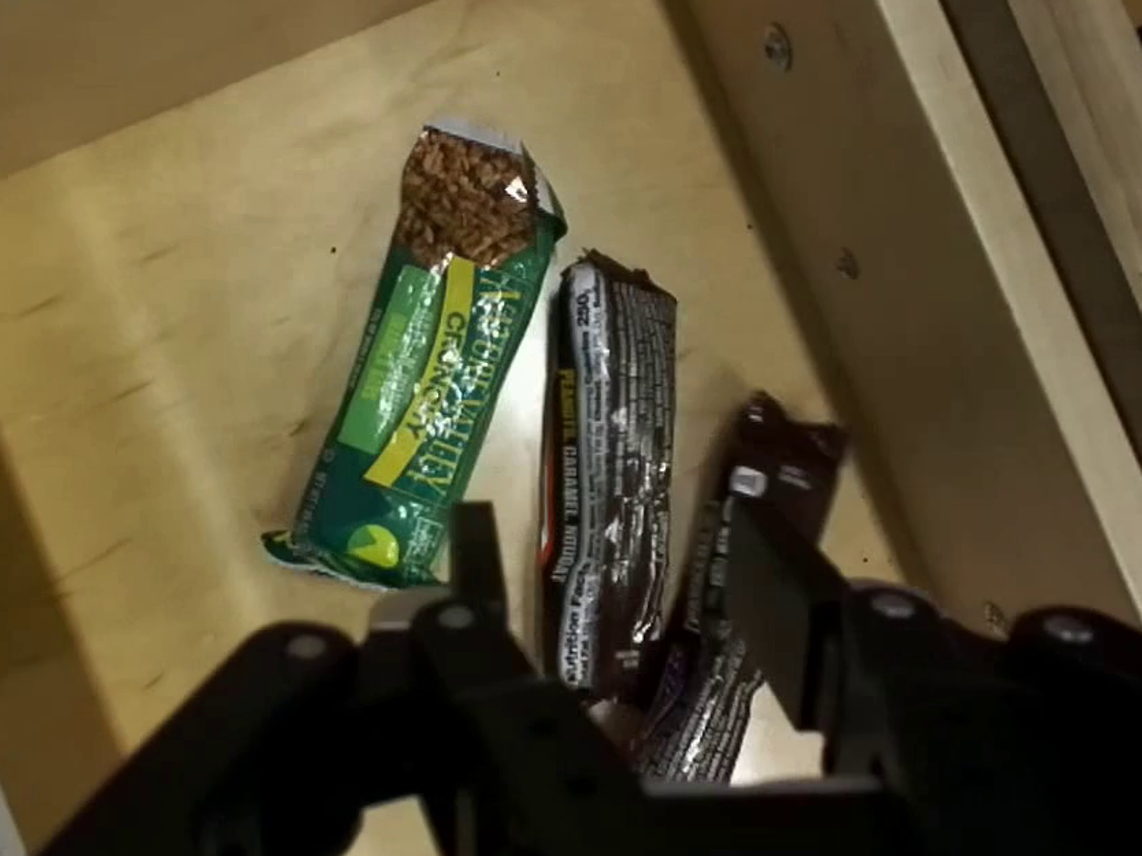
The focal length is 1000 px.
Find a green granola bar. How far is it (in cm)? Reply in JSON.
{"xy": [426, 384], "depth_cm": 27.2}
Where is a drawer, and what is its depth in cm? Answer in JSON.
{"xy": [97, 426], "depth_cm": 29.8}
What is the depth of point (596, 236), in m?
0.297
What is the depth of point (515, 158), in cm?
28.2
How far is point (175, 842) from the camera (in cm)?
8.7
